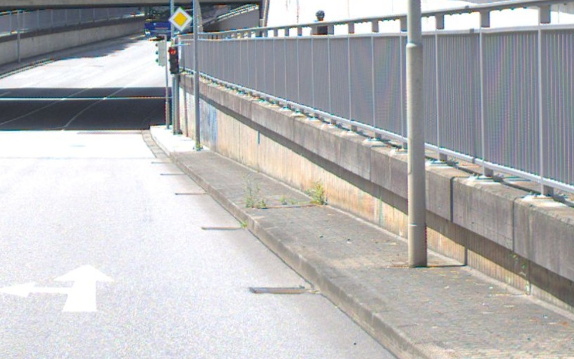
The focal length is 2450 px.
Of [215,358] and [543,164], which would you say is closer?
[215,358]

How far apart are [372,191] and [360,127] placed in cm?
191

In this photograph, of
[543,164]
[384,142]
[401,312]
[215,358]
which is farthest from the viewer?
[384,142]

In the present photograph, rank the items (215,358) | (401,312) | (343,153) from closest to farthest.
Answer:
(215,358)
(401,312)
(343,153)

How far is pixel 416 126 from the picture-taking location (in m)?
23.8

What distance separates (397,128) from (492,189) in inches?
301

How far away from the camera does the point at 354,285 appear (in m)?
18.4

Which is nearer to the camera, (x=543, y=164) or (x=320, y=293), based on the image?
(x=543, y=164)

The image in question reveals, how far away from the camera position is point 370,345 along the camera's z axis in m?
14.9

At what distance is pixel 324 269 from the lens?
66.3 feet

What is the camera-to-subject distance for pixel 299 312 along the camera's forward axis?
17.0 m

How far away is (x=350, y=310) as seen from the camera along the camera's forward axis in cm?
1744

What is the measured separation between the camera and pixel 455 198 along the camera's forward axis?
19.8 meters

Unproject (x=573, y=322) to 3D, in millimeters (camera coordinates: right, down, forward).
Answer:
(1692, 836, 14535)

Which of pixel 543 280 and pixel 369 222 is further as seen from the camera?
pixel 369 222

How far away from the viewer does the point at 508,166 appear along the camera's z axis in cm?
1814

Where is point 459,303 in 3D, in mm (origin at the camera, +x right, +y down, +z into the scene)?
(1124, 802, 16048)

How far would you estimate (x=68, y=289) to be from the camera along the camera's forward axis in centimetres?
1874

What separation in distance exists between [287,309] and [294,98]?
24.4 meters

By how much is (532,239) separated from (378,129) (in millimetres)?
11657

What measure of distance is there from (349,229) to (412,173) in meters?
1.77

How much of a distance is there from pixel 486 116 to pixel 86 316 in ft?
13.0

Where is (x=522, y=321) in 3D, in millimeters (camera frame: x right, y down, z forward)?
(1392, 835, 14592)
